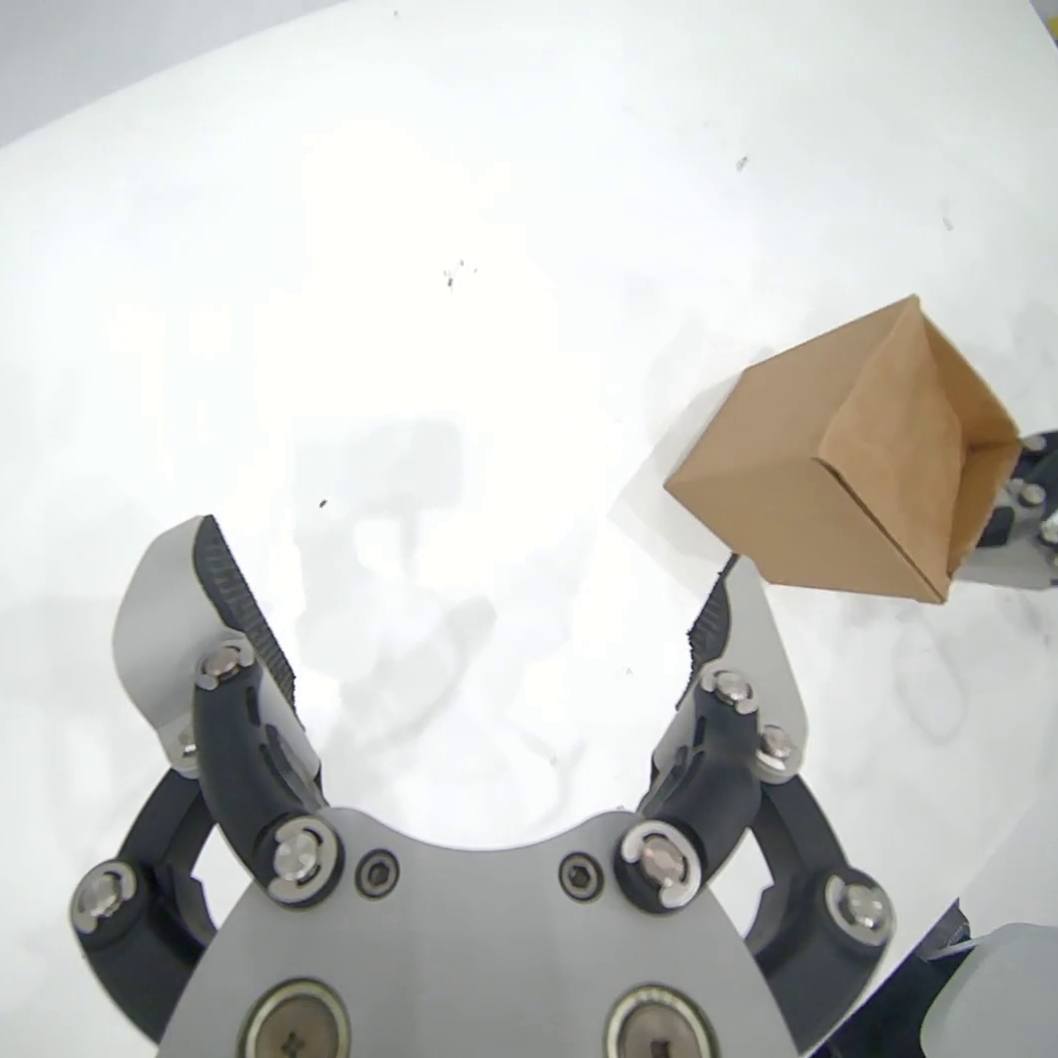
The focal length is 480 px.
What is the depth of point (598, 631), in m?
0.217
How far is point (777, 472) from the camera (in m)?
0.171
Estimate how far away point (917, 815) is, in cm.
25.8
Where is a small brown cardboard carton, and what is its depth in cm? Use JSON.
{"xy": [857, 461], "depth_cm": 15.6}
